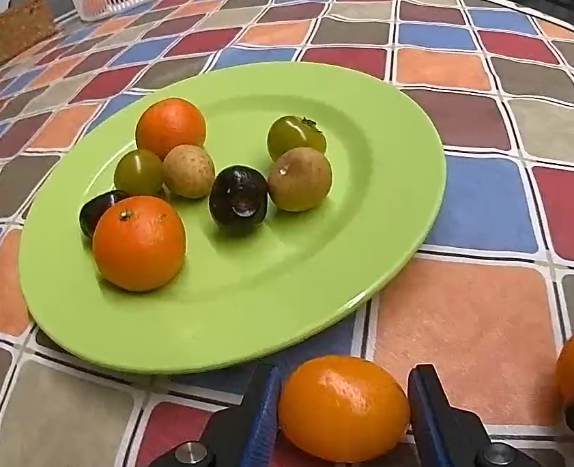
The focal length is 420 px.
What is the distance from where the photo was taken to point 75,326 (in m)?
0.148

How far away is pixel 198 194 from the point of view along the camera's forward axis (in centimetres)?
20.1

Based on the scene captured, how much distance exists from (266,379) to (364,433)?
0.098ft

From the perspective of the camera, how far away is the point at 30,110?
1.254ft

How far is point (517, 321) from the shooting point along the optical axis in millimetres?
138

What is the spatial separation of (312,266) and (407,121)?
0.325ft

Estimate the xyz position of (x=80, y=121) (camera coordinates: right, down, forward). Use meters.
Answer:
(-0.179, -0.097, 0.321)

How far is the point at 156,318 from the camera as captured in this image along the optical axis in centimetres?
15.0

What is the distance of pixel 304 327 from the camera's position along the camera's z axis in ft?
0.428

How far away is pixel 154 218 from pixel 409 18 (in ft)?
1.139

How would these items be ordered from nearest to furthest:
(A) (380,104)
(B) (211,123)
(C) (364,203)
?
(C) (364,203)
(A) (380,104)
(B) (211,123)

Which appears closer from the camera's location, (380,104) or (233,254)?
(233,254)

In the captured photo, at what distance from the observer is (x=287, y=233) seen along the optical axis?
0.181 m

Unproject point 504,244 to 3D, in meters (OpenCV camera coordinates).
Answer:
(0.093, 0.004, 0.164)

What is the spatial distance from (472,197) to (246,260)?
10.9 centimetres

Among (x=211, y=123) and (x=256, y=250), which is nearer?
(x=256, y=250)

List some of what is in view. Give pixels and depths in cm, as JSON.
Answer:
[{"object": "green plate", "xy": [349, 297], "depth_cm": 13.6}]

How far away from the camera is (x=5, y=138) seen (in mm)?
348
